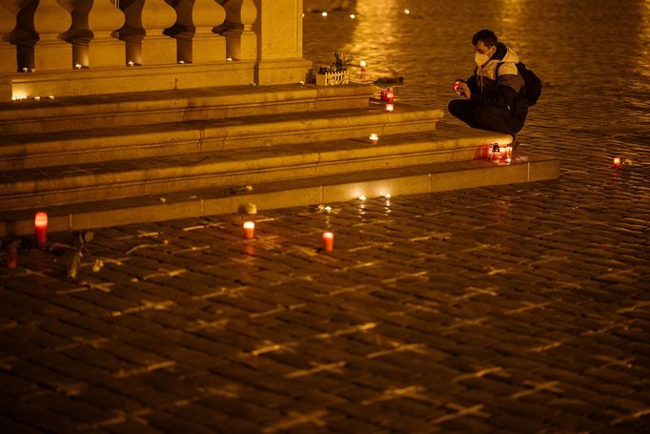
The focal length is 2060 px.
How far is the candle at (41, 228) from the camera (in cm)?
1378.8
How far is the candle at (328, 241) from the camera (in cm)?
1418.6
